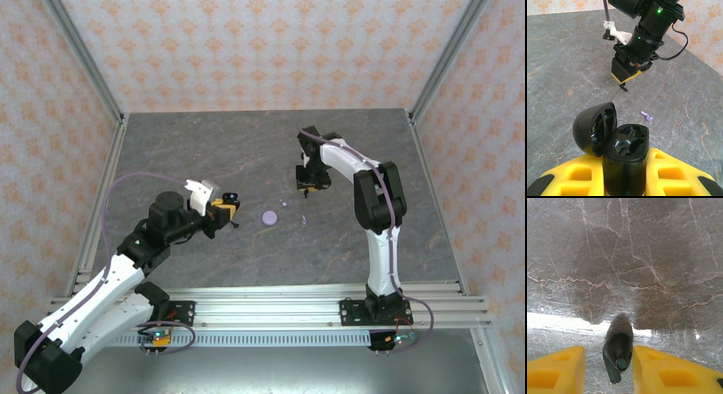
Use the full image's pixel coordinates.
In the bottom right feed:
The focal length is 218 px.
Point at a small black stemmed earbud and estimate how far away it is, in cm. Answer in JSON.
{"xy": [618, 352], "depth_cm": 9.4}
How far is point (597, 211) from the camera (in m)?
0.085
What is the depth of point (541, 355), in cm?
11.8
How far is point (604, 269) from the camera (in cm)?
9.4
